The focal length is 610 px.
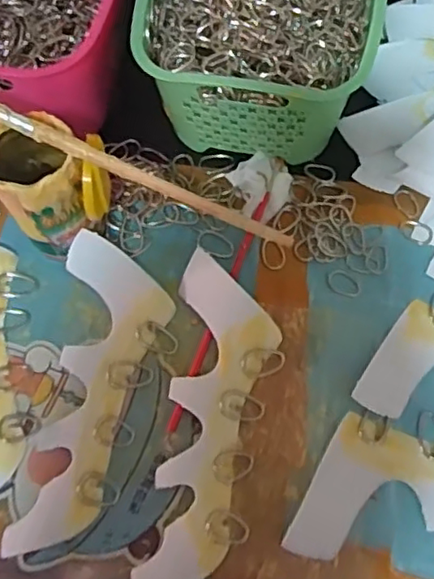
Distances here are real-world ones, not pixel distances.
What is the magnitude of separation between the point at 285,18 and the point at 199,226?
7.55 inches

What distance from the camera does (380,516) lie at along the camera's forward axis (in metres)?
0.447

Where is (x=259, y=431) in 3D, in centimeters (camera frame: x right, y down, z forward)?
(3.3, 10.1, 47.1)

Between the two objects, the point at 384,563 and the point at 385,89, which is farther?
the point at 385,89

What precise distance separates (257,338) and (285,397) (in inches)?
1.90

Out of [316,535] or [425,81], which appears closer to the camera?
[316,535]

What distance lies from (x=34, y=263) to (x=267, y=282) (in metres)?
0.196

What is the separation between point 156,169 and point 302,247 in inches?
5.92

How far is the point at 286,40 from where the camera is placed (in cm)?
47.2

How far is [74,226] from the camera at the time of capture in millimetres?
478

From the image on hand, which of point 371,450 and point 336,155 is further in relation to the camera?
point 336,155

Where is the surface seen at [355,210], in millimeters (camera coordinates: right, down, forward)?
(123, -71, 530)

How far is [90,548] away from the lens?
1.484ft

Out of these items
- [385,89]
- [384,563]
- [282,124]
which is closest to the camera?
[384,563]

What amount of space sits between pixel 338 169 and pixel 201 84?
0.518ft

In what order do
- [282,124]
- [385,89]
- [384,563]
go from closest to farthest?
1. [384,563]
2. [282,124]
3. [385,89]

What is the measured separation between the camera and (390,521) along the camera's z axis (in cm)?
44.6

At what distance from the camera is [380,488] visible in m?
0.453

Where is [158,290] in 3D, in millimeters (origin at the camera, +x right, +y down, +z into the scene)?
(-46, -1, 502)

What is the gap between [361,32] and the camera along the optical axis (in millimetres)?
481

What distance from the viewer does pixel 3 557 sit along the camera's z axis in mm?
443

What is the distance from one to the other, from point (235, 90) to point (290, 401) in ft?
0.789

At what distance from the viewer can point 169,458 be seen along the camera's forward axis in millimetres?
465
